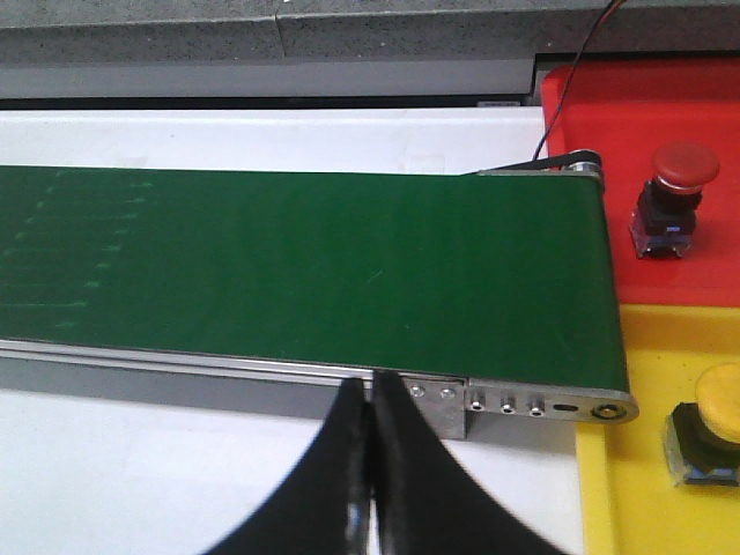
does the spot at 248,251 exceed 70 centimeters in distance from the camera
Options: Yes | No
No
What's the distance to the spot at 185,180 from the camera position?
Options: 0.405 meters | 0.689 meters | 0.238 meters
0.405 meters
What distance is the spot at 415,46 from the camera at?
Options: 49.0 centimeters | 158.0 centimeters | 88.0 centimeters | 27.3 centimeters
49.0 centimeters
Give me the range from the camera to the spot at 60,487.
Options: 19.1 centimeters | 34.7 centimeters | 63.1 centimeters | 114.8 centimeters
34.7 centimeters
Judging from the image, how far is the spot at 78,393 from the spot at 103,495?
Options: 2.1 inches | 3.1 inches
3.1 inches
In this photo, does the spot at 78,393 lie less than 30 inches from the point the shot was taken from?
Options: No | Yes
Yes
